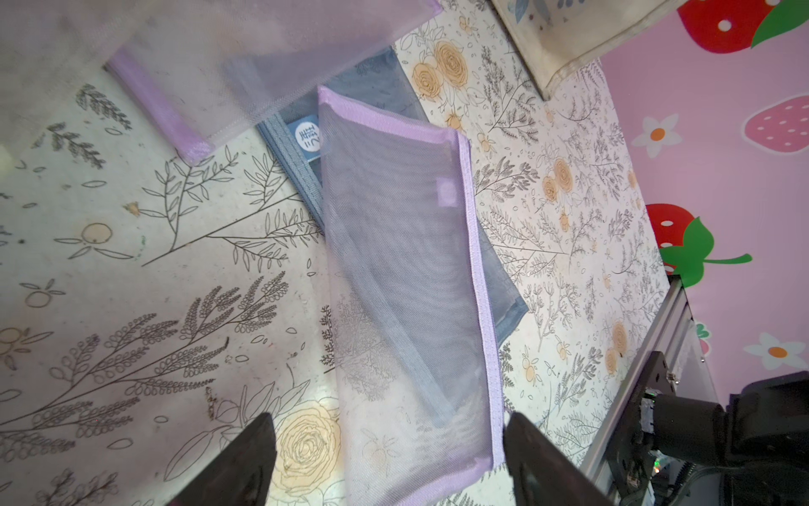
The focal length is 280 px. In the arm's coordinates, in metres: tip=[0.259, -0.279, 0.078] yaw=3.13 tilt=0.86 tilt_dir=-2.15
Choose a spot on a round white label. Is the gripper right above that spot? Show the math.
Round white label: at (307, 132)
Going straight down, the gripper lands at: (328, 389)
Error right in the image ≈ -0.022 m
Error up in the image ≈ 0.133 m
Image right, in the arm's axes = (cos(yaw), sin(yaw)) = (cos(3.13), sin(3.13)) = (-1.000, 0.012)
Image up, in the arm's axes = (-sin(yaw), cos(yaw)) = (-0.012, -1.000)
Move = error right × image right + error up × image up = -0.022 × (-1.000, 0.012) + 0.133 × (-0.012, -1.000) = (0.020, -0.133) m
Goal = tip + move = (0.259, -0.279) + (0.020, -0.133) = (0.279, -0.412) m
Distance to move = √(0.020² + (-0.133)²) = 0.134 m
Lined up (within 0.02 m)? 0.134 ≥ 0.02, so no
